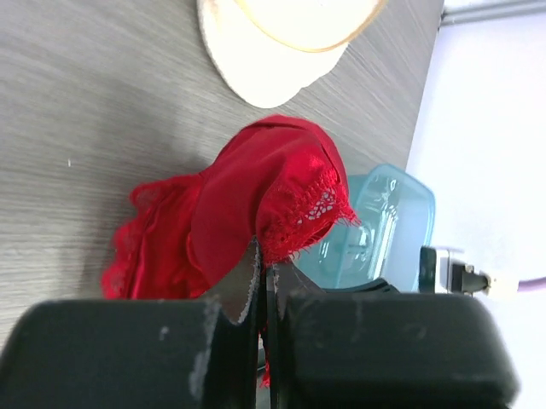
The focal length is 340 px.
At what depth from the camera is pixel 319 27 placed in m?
0.286

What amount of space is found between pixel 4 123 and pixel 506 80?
848 millimetres

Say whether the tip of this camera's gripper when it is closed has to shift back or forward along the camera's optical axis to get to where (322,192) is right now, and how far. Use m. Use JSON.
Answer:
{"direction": "back", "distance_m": 0.020}

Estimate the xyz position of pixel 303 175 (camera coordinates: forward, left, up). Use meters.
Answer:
(0.134, -0.012, 0.012)

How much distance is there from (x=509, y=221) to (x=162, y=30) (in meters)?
0.710

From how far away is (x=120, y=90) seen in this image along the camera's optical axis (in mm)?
223

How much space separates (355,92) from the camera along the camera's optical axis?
470 millimetres

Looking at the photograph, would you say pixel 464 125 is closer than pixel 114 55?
No

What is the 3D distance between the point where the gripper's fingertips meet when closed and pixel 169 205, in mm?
99

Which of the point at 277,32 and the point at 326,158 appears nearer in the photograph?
the point at 326,158

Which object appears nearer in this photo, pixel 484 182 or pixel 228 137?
pixel 228 137

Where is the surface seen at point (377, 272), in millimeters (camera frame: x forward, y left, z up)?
(640, -198, -126)

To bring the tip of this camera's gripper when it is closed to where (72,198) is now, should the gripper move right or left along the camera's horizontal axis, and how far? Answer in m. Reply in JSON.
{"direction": "left", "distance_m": 0.125}

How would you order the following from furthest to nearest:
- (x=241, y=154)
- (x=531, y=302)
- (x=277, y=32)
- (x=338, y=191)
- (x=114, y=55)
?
(x=531, y=302) > (x=277, y=32) > (x=114, y=55) > (x=241, y=154) > (x=338, y=191)

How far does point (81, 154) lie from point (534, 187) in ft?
2.501

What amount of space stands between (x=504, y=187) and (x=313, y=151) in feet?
2.289

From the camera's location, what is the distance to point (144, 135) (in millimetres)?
242

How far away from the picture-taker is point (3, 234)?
0.188 m

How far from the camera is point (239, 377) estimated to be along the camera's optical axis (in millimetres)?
57

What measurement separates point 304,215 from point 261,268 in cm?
2.7

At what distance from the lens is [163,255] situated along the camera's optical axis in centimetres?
21.4

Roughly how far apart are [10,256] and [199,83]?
176 mm

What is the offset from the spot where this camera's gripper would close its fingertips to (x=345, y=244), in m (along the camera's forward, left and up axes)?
(0.226, -0.083, -0.024)

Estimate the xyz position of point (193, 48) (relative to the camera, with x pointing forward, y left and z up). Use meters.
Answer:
(0.259, 0.063, 0.123)

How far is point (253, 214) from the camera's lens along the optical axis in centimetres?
14.1

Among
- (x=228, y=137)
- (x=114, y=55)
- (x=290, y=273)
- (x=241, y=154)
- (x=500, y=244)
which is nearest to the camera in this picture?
(x=290, y=273)

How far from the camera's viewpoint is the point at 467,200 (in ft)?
2.327
